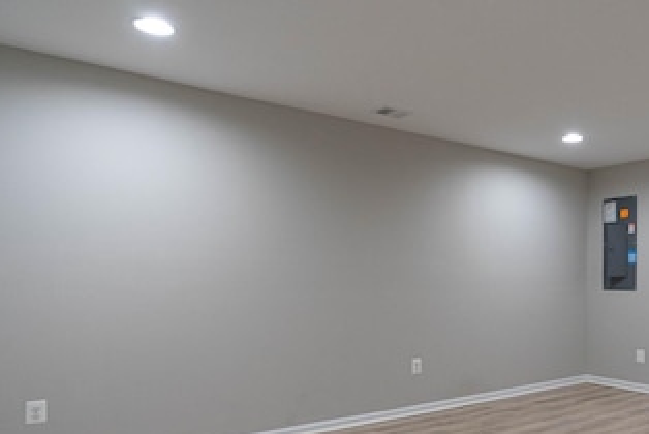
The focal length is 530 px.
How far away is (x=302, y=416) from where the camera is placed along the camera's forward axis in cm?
395

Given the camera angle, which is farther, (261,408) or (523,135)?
(523,135)

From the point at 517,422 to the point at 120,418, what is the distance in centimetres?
282

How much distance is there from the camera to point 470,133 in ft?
15.0

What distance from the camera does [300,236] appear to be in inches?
163

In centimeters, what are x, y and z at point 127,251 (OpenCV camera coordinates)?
(-114, 24, 361)

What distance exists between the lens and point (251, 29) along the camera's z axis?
3.01 metres

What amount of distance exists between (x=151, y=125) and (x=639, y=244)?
4534 mm

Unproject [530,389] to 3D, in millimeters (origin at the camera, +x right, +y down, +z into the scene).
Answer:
(2098, 1763, 4963)

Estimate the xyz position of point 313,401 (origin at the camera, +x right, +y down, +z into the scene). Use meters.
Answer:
(-0.07, 1.41, 4.00)

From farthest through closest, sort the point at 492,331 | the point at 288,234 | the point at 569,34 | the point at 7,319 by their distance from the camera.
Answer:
the point at 492,331 > the point at 288,234 > the point at 7,319 > the point at 569,34

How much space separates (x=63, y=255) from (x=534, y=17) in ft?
9.46

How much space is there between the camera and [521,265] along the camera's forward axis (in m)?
5.10

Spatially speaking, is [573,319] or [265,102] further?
[573,319]

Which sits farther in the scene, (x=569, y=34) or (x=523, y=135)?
(x=523, y=135)

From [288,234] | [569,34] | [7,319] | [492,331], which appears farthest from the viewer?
[492,331]

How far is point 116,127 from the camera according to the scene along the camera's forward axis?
3.69m

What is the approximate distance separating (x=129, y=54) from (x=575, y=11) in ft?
8.01

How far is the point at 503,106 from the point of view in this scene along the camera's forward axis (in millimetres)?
3827

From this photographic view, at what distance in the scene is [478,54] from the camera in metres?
3.01

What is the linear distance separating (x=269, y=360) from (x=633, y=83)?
10.2 ft

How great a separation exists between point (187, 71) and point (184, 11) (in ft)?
2.62

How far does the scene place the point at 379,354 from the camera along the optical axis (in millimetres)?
4309
